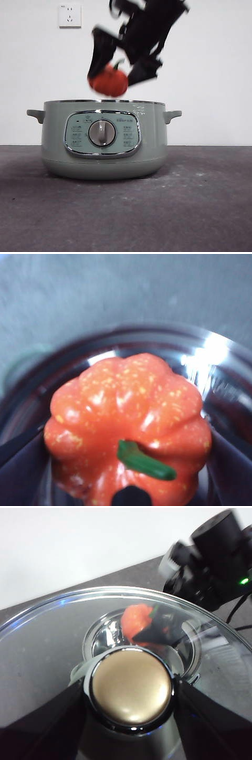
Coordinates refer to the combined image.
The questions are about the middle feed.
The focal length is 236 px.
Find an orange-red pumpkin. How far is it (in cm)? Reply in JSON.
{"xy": [128, 417], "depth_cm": 9.9}
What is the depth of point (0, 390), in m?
0.369
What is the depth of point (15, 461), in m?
0.093
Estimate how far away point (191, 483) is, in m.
0.106
